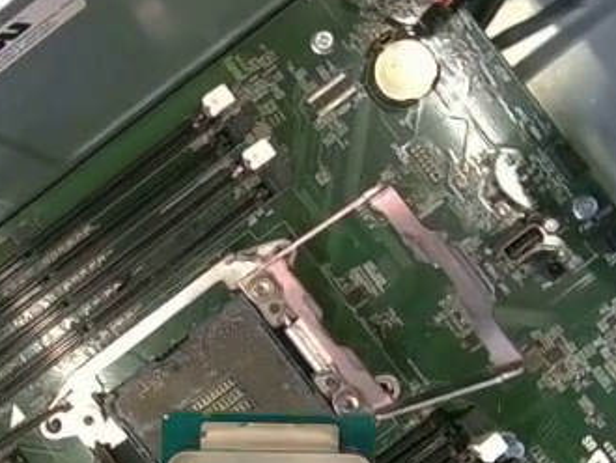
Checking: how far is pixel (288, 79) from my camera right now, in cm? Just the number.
24.6
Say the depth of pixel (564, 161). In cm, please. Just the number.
25.0
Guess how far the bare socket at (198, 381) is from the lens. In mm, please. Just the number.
239
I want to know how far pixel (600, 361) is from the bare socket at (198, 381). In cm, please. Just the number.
13.3
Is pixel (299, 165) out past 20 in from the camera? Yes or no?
No.
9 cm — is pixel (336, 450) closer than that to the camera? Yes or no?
No.
